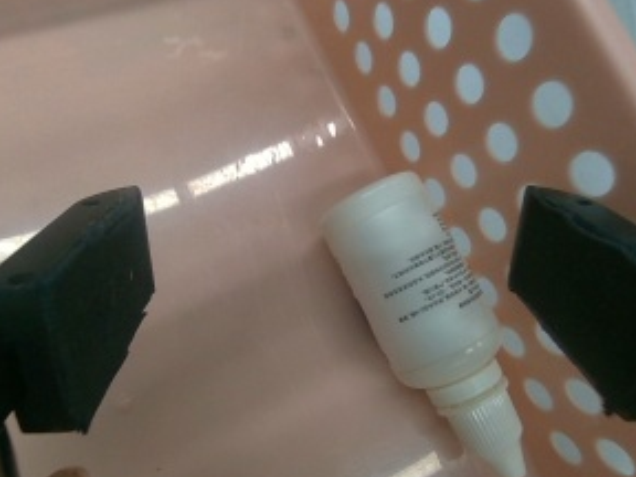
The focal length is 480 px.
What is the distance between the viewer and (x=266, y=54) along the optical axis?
15.4cm

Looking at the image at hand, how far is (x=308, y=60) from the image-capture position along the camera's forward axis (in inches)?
6.19

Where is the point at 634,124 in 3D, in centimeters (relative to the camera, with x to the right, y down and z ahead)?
(5.2, -1.9, 8.0)

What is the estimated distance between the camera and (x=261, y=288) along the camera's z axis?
5.39 inches

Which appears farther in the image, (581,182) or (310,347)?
(310,347)

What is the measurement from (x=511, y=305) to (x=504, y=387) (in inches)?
0.84

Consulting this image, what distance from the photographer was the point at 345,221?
12.2 cm

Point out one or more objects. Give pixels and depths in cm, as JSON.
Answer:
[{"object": "small white bottle", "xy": [422, 285], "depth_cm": 11.7}]

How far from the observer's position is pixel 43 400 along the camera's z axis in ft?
0.216

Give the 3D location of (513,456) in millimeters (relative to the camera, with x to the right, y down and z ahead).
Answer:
(50, 56, 123)

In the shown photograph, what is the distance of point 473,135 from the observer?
11.2 centimetres

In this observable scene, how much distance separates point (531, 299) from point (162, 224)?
0.317ft

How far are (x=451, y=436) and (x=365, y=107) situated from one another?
0.332 ft

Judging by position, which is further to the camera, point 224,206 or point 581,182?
point 224,206

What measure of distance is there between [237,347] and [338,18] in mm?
101

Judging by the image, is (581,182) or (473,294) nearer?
(581,182)

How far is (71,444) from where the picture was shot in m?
0.117

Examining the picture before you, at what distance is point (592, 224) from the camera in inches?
3.04
